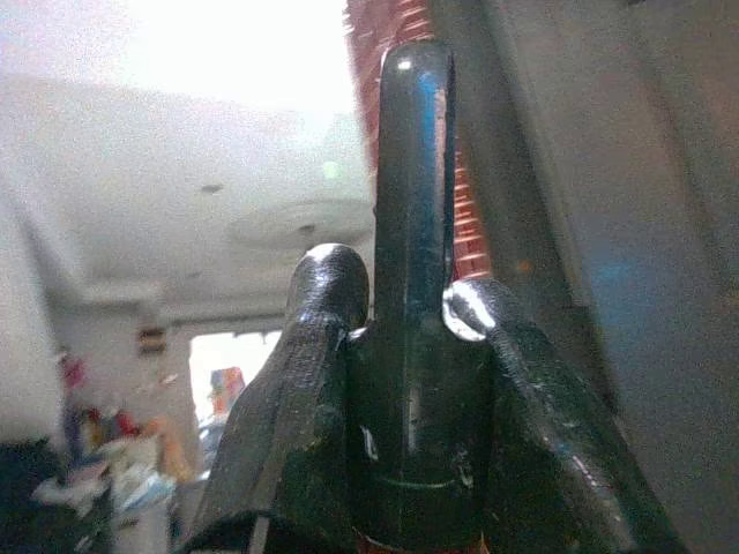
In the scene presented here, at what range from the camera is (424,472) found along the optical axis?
0.07 metres

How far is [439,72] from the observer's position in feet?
0.23

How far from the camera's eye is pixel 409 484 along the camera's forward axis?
66 millimetres

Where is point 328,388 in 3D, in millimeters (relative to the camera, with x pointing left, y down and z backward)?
(6, 14, -61)

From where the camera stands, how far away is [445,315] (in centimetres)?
6.8

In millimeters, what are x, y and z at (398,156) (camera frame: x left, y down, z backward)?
(-4, -18, -69)

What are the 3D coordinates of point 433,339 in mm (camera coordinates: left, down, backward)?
(-9, 9, -66)

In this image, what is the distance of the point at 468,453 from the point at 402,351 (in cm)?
1.7

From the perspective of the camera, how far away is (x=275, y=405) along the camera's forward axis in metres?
0.06

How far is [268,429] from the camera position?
5.6 centimetres

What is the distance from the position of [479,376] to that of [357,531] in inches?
1.19

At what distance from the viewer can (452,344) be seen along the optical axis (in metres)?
0.07

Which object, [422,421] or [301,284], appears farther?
[301,284]

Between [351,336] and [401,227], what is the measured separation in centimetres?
1.8

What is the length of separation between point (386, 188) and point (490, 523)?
0.05 metres

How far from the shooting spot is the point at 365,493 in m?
0.07

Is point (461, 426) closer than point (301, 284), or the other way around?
point (461, 426)

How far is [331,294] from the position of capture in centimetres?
8.0

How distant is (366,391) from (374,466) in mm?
11
